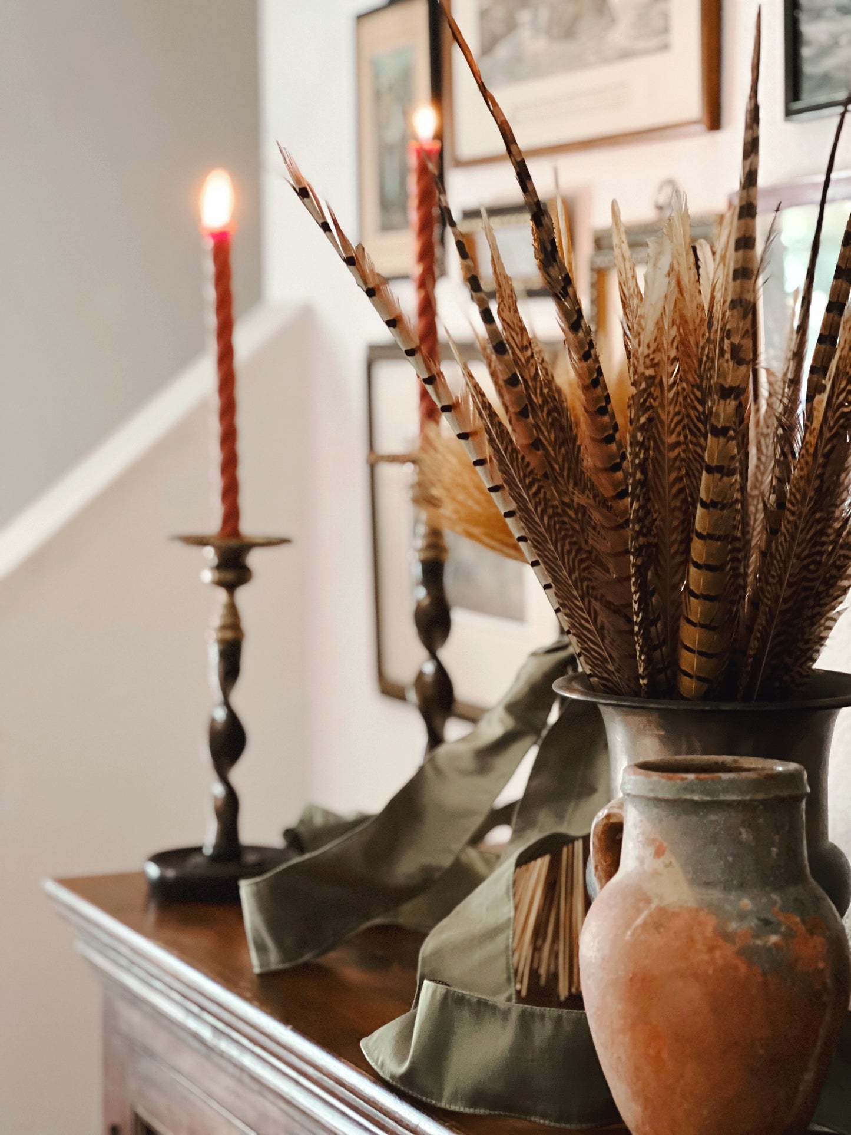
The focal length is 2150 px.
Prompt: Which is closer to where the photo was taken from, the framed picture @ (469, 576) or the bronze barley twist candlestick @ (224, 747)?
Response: The bronze barley twist candlestick, by the look of it.

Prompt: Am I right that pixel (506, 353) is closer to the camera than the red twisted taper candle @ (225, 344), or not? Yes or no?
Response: Yes.

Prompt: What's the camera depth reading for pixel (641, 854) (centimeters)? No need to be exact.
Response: Around 102cm.

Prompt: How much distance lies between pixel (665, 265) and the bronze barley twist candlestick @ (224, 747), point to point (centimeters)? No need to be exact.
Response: Roughly 65cm in a straight line.

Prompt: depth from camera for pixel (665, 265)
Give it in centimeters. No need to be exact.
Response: Looks like 106cm.

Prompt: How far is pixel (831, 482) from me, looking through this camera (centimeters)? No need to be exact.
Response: Estimated at 109cm.

